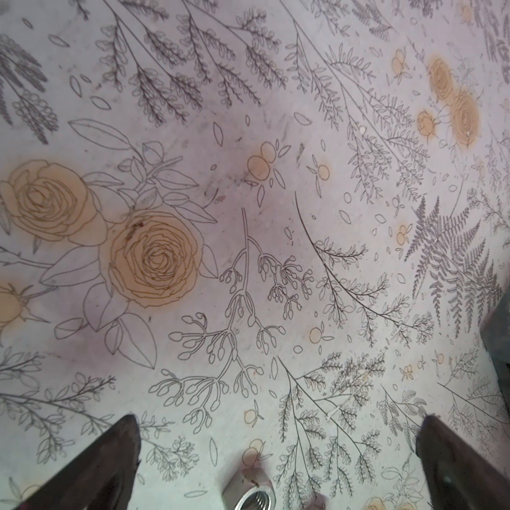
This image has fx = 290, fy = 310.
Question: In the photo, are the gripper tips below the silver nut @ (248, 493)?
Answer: no

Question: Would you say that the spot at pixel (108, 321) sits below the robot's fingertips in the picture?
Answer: no

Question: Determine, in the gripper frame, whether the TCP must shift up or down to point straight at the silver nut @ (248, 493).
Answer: down

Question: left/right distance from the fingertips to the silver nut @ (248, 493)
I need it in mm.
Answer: left by 15 millimeters

